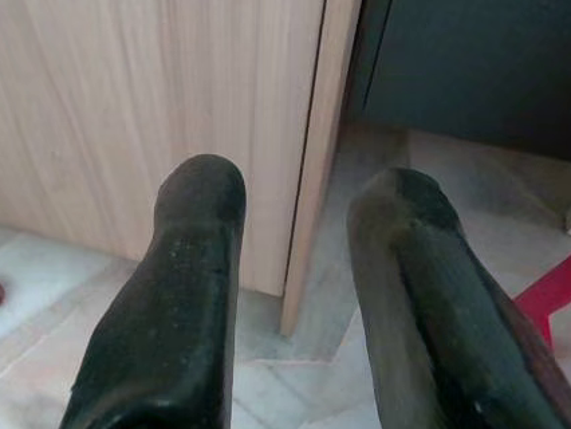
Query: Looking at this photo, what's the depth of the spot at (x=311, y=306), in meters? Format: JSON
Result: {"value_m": 0.684}
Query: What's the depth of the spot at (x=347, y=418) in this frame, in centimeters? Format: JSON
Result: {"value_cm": 60.8}
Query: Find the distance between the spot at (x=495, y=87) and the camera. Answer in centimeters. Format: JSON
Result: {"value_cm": 50.4}
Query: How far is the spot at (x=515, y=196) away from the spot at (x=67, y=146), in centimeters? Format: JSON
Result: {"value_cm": 66.8}
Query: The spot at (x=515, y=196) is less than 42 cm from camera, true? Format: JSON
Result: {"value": false}
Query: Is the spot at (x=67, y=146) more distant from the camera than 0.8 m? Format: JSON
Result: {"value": false}
